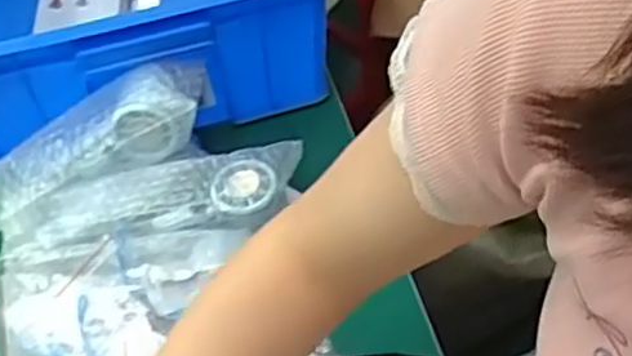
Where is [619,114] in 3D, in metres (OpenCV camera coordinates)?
(0.077, -0.016, 0.199)

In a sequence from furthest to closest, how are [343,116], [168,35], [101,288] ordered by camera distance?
[343,116] → [168,35] → [101,288]

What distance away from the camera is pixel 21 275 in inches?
24.13

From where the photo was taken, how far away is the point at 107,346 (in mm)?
584

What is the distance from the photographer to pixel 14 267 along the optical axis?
0.621 metres

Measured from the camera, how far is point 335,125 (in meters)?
0.810

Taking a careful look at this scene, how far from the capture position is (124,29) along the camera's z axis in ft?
2.116

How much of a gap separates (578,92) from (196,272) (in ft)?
1.404

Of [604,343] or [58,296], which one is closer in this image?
[604,343]

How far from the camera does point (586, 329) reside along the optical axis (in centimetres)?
25.6

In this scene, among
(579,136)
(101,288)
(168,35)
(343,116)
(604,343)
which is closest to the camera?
(579,136)

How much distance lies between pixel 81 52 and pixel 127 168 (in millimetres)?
101

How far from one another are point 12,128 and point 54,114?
39 mm

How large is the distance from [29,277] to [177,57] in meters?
0.220

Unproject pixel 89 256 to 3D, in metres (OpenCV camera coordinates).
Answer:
(-0.176, 0.061, 0.610)

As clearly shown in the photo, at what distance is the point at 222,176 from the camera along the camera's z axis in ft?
2.179

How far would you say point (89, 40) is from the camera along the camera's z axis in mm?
641

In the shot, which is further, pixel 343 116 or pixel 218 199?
pixel 343 116

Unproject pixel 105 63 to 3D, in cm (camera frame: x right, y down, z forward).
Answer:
(-17.6, -9.5, 65.8)

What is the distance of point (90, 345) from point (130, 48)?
244mm

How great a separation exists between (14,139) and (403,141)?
0.479 m

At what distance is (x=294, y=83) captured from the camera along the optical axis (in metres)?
0.764

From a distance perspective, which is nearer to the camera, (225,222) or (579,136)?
(579,136)
